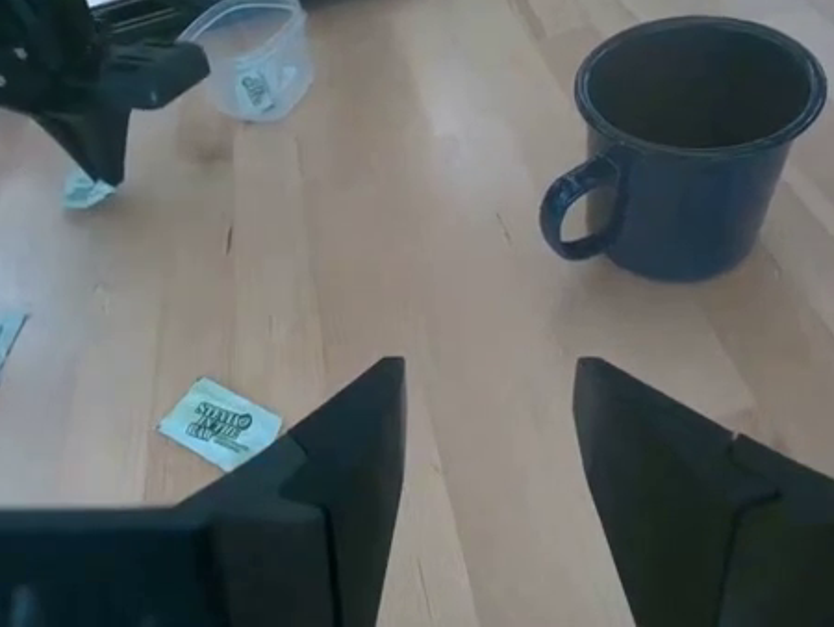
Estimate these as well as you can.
How far must the end effector move forward until its tips are level with the black mug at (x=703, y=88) (centimeters)? Digits only.
Answer: 22.7
left shift needed to align gripper with the black mug? True or false?
Answer: false
Up or down, and how much, to bring the fingers in line with the black mug in the wrist camera picture (centimeters)? Digits only. Positive means up.
Answer: 4.7
